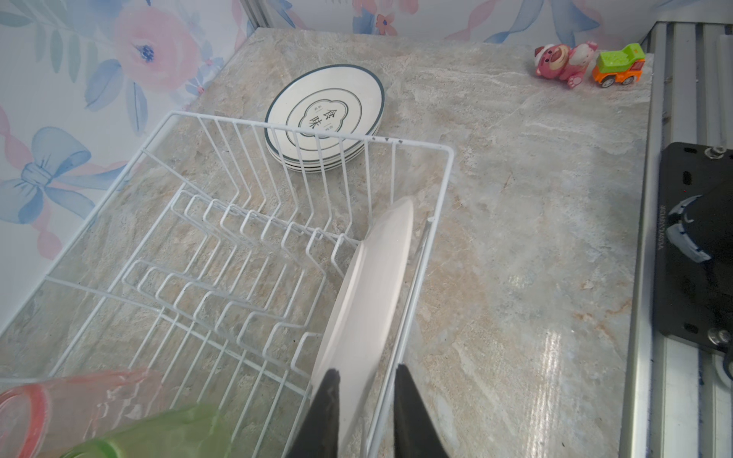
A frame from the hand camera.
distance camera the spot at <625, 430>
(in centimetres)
20.1 centimetres
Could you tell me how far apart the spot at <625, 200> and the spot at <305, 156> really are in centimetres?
36.9 centimetres
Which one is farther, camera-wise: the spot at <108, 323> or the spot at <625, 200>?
the spot at <108, 323>
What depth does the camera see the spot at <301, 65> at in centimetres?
48.7 centimetres
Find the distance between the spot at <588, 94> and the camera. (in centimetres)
33.1 centimetres
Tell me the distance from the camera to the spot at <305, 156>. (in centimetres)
35.4 centimetres
